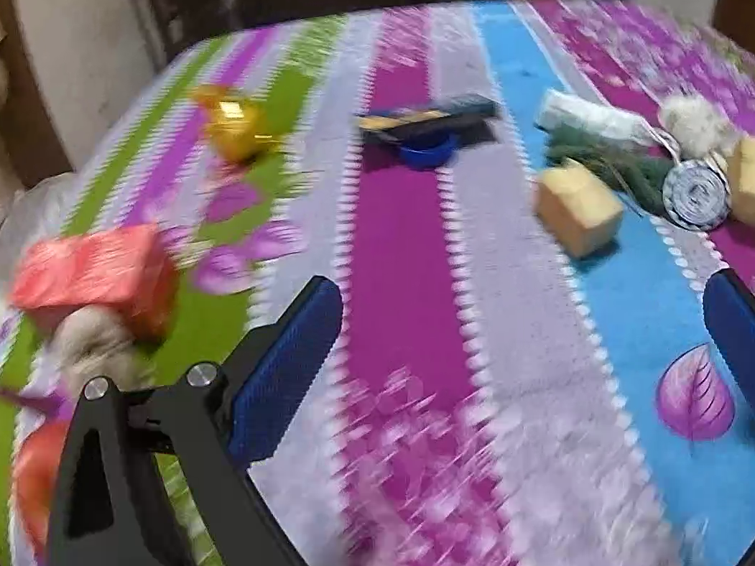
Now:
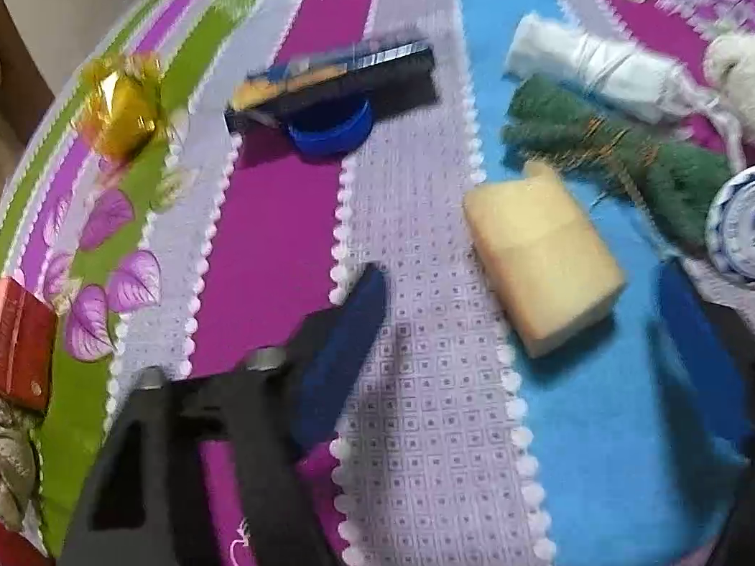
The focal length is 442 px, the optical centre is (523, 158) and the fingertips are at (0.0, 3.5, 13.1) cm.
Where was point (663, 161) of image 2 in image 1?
[637, 164]
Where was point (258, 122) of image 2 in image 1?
[384, 141]
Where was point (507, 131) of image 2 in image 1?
[547, 153]
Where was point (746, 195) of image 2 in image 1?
[684, 177]
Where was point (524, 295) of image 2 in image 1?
[573, 211]
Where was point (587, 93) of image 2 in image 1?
[591, 134]
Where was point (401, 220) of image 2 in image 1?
[489, 197]
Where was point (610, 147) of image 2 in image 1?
[608, 158]
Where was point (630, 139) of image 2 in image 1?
[619, 154]
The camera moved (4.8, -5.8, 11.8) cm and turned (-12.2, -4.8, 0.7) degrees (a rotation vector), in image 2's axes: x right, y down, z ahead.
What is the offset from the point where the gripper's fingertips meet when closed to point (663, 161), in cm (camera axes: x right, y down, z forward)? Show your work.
Same point in image 1: (637, 164)
Lens distortion: small
Corrected for the turn = (637, 164) rotated by (12.2, 4.8, -0.7) degrees = (680, 66)
Parallax in y = 66 - 161 = -95 px
Pixels from centre = 66 - 158 = -92 px
Depth = (focal length * move down - pixels from centre * move ahead) / parallax = (442 * (-5.8) - (-92) * 11.8) / (-95) = (-2563.6 - (-1085.6)) / (-95) = -1478 / (-95) = 15.6 cm
Right of the camera ≈ 5.1 cm
Down from the camera ≈ 0.1 cm
Offset = (right, down, depth) - fingertips = (5.1, 0.1, 15.6) - (0.0, 3.5, 13.1) = (5.1, -3.4, 2.5) cm
Between the fingers? no
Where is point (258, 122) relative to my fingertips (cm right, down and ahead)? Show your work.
Same point in image 1: (384, 141)
Lens distortion: too large to triangulate
Depth by eye ≈ 17.4 cm
Right of the camera ≈ -12.0 cm
Down from the camera ≈ -1.6 cm
Offset = (right, down, depth) - fingertips = (-12.0, -1.6, 17.4) - (0.0, 3.5, 13.1) = (-12.0, -5.1, 4.3) cm
Between the fingers? no
